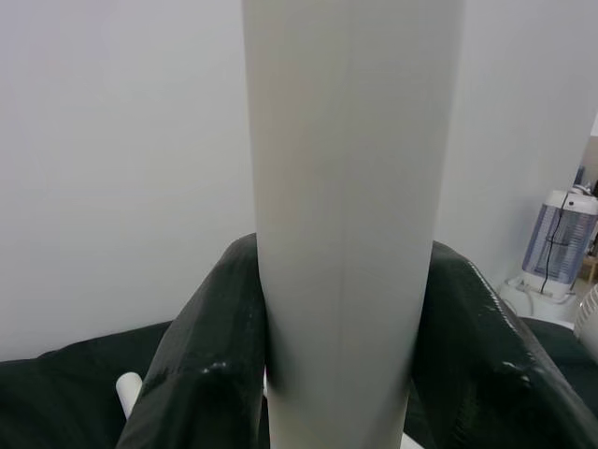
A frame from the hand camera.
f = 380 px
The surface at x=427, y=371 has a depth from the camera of 6.9 centimeters.
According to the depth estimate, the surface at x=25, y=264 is 42.4 centimeters from the camera.
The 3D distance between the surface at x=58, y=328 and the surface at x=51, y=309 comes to 2.9 centimeters.
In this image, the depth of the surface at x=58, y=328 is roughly 46.5 centimeters.
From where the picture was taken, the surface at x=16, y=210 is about 40.6 centimeters away.
